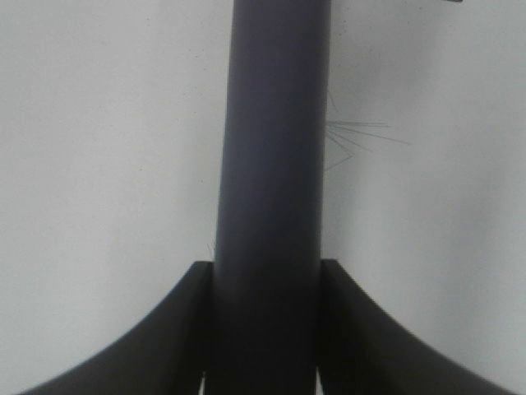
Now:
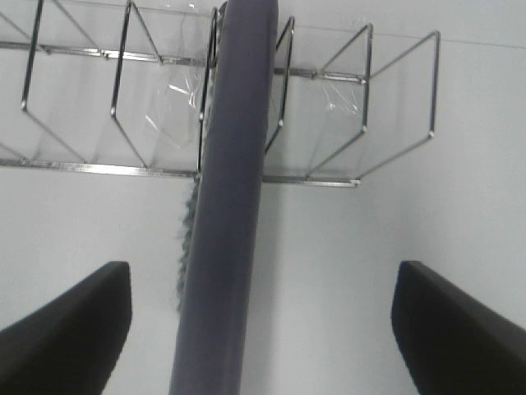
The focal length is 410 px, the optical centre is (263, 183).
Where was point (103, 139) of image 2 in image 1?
out of view
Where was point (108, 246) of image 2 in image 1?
[130, 42]
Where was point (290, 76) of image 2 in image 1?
out of view
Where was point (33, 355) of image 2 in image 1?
on the gripper
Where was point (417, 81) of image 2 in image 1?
out of view
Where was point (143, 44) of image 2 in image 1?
out of view
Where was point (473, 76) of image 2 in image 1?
out of view
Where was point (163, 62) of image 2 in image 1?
out of view
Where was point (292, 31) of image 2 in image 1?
out of view
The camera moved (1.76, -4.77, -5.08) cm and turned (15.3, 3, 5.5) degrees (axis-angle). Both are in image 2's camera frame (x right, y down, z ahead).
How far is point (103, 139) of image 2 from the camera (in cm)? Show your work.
In image 1: out of view, so can't triangulate
Estimated depth ≈ 27.3 cm
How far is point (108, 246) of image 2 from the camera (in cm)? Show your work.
In image 1: (130, 42)
Lens distortion: small
Without the rotation = (130, 42) rotated by (-15.3, -3, -5.5) degrees = (106, 169)
Disparity in y = 169 - 246 = -77 px
Pixels from centre = 169 - 183 = -14 px
Depth = (focal length · move down - pixels from centre · move ahead) / disparity = (410 · (-4.77) - (-14) · (-5.08)) / (-77) = (-1955.7 - 71.12) / (-77) = -2026.82 / (-77) = 26.3 cm
